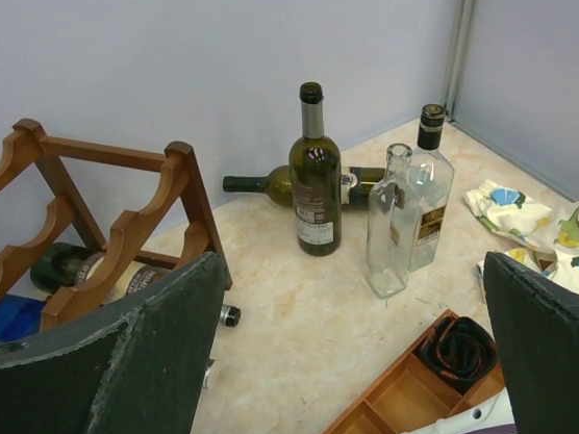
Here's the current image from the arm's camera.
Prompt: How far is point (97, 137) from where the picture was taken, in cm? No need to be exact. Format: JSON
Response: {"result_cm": 68}

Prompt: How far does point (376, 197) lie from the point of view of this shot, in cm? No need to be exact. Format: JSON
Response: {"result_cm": 58}

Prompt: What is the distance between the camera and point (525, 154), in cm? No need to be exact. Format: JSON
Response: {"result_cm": 91}

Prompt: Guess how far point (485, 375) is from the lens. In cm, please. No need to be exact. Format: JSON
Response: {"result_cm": 52}

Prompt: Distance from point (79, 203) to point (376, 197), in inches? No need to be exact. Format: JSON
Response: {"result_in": 17}

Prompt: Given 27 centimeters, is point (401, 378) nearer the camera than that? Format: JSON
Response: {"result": false}

